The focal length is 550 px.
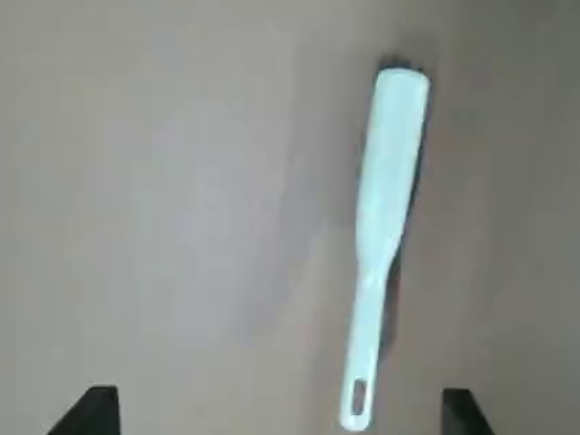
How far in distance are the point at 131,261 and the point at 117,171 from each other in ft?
0.268

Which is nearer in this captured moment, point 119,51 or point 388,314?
point 119,51

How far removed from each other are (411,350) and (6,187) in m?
0.389

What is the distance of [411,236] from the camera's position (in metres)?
0.469

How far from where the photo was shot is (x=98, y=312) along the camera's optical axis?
51.1 cm

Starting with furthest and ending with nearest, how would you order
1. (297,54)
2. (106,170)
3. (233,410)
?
(233,410) > (106,170) > (297,54)

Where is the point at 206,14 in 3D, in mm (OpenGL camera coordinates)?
(-66, 163, -442)

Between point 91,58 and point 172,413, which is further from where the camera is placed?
point 172,413

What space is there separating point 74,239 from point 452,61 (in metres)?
0.359

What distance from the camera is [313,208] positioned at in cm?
47.1

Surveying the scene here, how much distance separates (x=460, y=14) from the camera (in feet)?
1.394

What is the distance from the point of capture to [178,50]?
1.476ft

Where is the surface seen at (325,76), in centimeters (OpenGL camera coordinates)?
(2.9, 11.4, -44.5)

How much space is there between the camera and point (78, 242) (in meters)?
0.497

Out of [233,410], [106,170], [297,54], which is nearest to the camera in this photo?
[297,54]

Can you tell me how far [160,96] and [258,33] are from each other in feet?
0.320

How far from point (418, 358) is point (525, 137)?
21.5 cm

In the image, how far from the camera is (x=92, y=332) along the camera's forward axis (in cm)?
51.7

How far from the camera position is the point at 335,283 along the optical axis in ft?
1.590

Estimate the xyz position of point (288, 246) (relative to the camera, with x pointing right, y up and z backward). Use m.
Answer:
(-0.001, -0.025, -0.481)

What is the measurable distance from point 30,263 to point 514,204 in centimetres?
43.2

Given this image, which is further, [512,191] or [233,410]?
[233,410]

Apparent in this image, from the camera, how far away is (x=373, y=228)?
41.1cm
